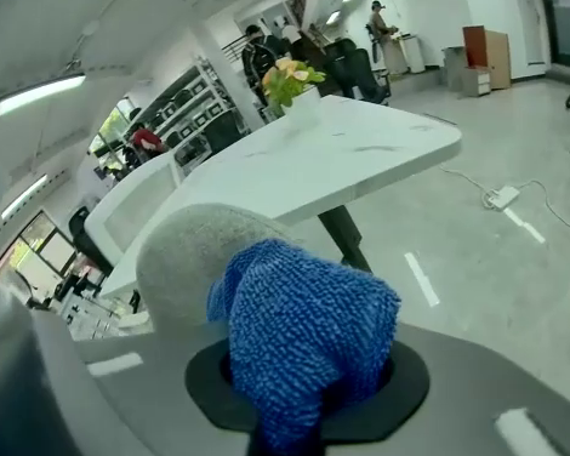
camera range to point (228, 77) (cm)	240.9
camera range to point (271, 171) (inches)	11.0
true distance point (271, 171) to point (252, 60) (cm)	211.6
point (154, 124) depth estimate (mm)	2538
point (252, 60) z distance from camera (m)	1.514
